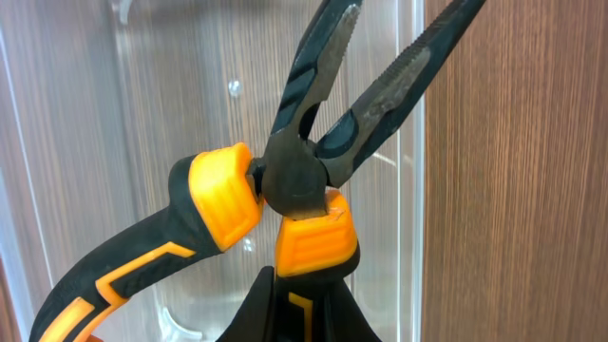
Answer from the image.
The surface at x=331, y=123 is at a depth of 9.0 inches.
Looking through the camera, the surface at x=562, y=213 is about 10.1 inches away.
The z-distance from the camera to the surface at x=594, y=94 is 9.5 inches.
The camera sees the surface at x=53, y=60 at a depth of 8.3 inches.
